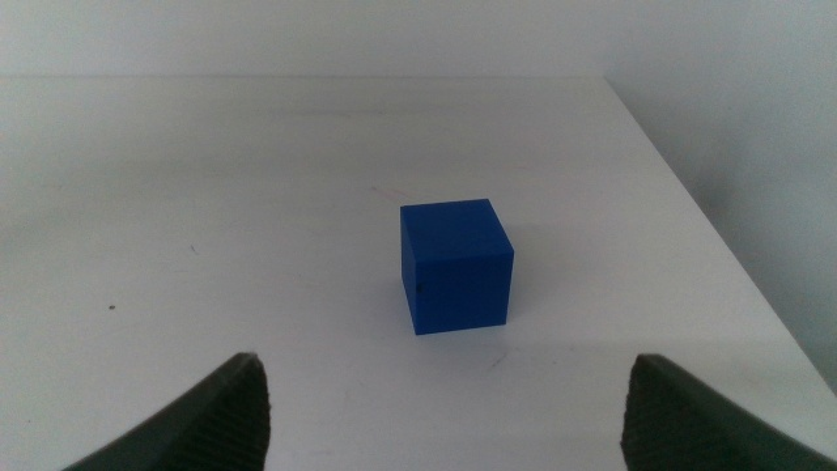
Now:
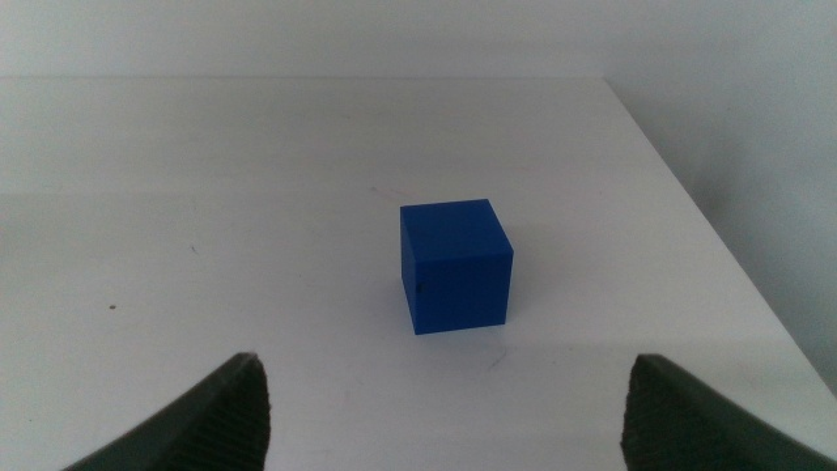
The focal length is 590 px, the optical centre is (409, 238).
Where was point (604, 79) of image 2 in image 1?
[605, 78]
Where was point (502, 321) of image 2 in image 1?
[503, 321]
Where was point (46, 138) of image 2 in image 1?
[45, 138]
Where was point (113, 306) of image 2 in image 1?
[112, 307]
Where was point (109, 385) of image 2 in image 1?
[108, 386]
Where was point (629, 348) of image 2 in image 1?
[630, 348]
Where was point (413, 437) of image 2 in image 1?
[414, 438]
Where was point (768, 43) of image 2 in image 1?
[768, 42]
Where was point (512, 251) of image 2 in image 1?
[512, 251]
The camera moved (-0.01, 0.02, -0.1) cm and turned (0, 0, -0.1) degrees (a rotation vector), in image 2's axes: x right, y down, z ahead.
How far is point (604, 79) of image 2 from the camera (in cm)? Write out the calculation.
Same point in image 1: (605, 78)
Lens distortion: small
Corrected for the turn = (605, 78) rotated by (0, 0, 0.1) degrees = (605, 78)
Parallax in x = 605 - 604 = 1 px, too small to triangulate
Depth ≈ 62.4 cm
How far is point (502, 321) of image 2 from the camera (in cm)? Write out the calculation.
Same point in image 1: (503, 321)
Lens distortion: small
Corrected for the turn = (503, 321) rotated by (0, 0, 0.1) degrees = (503, 321)
Parallax in x = 503 - 502 = 1 px, too small to triangulate
Depth ≈ 31.8 cm
